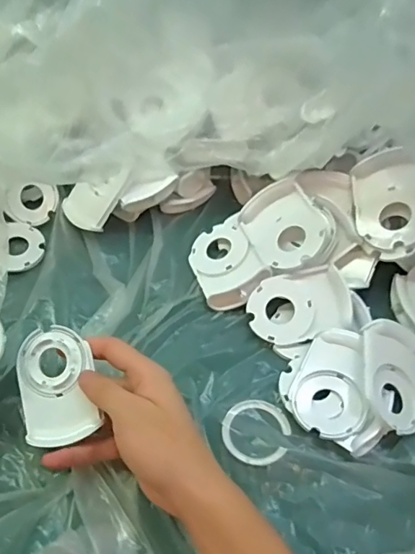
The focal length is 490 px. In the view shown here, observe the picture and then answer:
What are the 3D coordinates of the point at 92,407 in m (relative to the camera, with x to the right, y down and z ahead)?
(-0.079, 0.089, 0.319)

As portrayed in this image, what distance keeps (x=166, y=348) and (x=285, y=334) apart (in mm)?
98

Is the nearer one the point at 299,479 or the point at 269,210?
the point at 299,479

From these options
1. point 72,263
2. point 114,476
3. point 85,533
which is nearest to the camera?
point 85,533

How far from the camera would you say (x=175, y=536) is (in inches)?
12.46

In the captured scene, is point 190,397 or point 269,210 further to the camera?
point 269,210

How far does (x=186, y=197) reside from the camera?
489 millimetres

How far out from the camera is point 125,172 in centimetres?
46.2

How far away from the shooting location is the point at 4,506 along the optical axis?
0.31 metres

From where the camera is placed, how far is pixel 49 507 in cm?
31.6

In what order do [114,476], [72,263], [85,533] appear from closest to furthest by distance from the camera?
[85,533] → [114,476] → [72,263]

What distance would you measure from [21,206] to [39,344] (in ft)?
0.64

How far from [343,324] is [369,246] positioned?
73mm

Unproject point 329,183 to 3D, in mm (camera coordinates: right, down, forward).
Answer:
(103, -77, 456)

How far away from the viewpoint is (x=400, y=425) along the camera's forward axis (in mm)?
359

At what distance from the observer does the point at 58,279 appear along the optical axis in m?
0.42

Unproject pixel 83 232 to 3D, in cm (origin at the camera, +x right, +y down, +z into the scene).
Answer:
(-12.1, -4.2, 47.3)

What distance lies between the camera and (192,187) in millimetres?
489

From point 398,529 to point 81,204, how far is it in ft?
1.24

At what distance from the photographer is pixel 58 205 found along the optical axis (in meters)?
0.49

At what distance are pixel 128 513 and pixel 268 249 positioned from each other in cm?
24.4

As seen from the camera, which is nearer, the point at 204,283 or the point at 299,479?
the point at 299,479

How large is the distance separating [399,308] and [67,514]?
315 mm
